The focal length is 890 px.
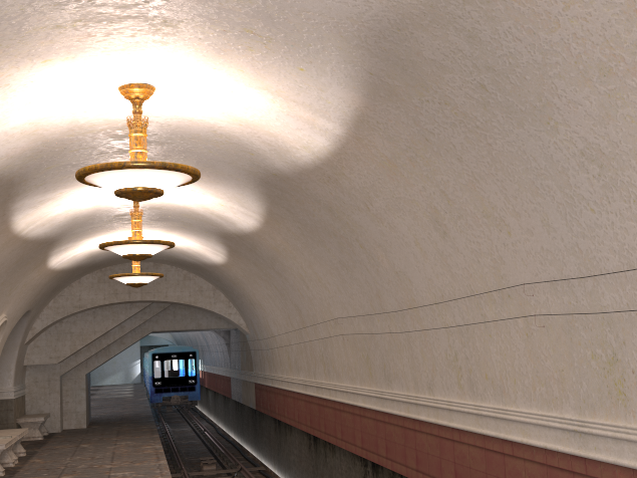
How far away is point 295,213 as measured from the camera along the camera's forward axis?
34.8ft

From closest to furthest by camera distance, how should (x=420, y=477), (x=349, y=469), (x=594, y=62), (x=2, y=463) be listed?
1. (x=594, y=62)
2. (x=420, y=477)
3. (x=349, y=469)
4. (x=2, y=463)

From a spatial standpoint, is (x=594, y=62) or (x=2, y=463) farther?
(x=2, y=463)

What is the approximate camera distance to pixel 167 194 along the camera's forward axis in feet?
40.6

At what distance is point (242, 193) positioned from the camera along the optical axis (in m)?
11.1

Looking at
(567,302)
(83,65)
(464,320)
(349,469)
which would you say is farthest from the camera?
(349,469)

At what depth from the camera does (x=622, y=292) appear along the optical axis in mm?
5191

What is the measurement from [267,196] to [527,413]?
4843mm

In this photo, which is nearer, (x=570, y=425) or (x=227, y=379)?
(x=570, y=425)

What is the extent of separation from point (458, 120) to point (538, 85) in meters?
1.02

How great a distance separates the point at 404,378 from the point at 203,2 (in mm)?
5447

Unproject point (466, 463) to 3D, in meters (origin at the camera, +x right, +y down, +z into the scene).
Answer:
(1.36, 2.06, 8.10)

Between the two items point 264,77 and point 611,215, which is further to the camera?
point 264,77

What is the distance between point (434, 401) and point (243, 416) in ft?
58.3

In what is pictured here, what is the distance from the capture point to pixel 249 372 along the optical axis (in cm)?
2331

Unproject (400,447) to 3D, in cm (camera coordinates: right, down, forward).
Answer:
(94, 239, 1015)

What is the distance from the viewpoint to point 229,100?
7.66 m

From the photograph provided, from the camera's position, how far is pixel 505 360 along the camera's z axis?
23.3ft

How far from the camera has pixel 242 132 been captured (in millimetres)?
8511

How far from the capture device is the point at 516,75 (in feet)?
16.0

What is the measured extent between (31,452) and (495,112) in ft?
48.8

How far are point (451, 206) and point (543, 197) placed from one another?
1355 mm

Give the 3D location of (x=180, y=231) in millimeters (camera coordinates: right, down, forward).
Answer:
(-2434, -131, 15742)
